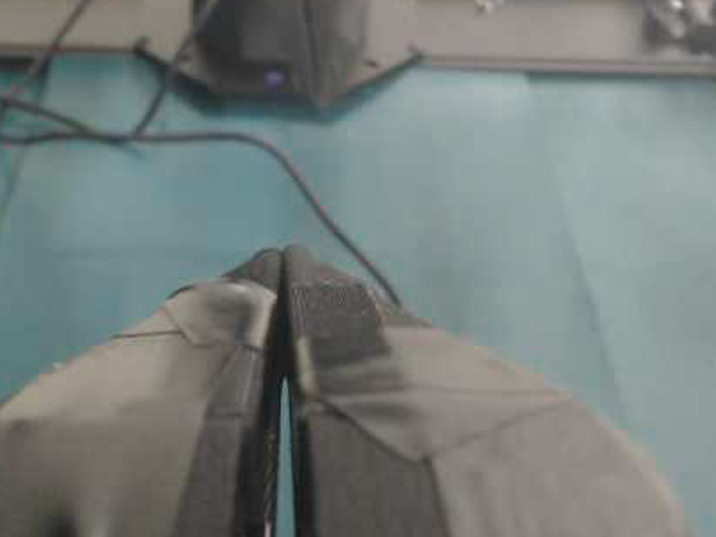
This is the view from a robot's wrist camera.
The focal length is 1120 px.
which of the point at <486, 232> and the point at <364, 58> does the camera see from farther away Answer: the point at <364, 58>
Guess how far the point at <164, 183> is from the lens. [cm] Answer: 65.8 centimetres
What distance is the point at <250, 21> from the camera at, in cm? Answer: 71.8 centimetres
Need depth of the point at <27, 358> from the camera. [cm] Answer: 54.4 centimetres
